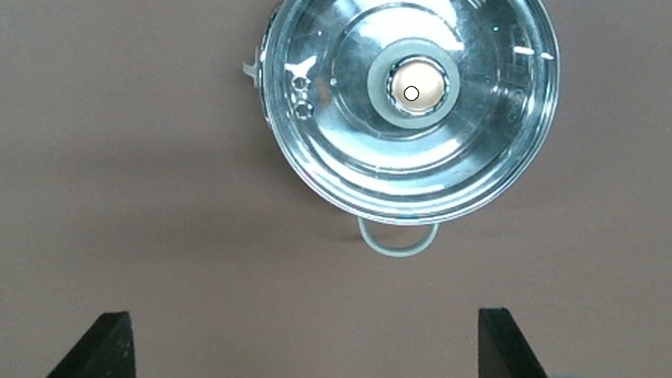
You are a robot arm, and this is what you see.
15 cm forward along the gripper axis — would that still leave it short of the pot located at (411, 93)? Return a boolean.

true

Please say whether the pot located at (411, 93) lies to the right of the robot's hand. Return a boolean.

true

